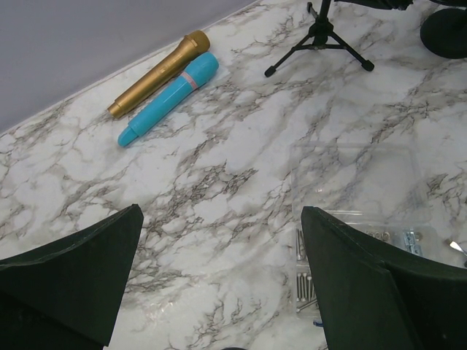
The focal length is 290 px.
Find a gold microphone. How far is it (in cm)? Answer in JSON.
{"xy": [195, 44], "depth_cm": 53.0}
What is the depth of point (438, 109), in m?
0.499
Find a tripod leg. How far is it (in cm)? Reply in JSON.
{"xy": [367, 65], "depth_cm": 52.4}
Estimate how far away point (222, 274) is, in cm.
43.9
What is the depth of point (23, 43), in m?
0.454
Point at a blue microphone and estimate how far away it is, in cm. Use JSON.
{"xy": [200, 71], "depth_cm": 51.7}
